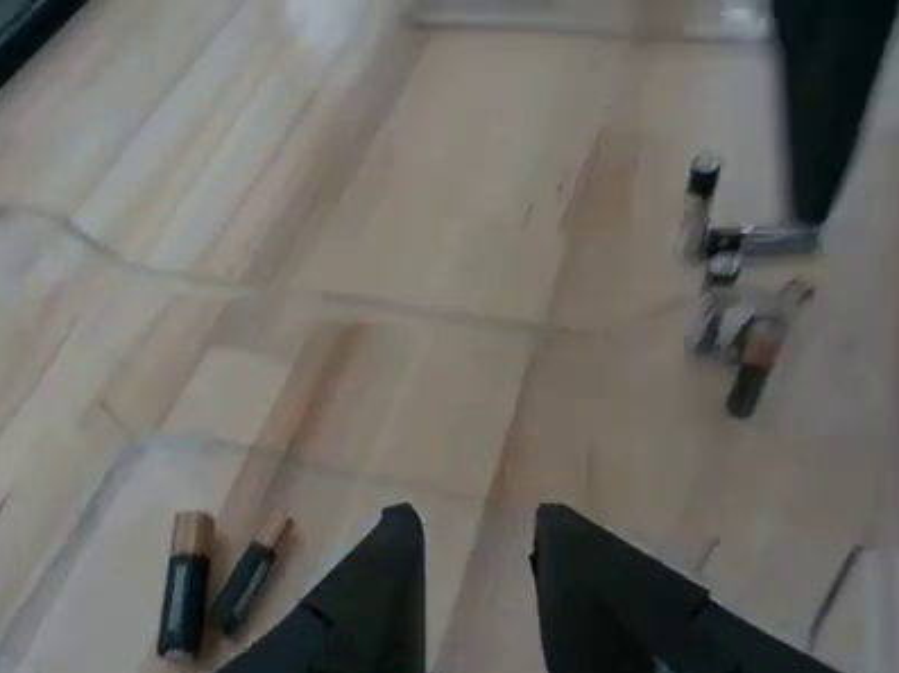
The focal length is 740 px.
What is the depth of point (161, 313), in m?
0.33
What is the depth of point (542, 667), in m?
0.22
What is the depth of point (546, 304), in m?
0.30
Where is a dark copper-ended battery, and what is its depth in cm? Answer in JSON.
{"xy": [184, 592], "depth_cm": 23.7}
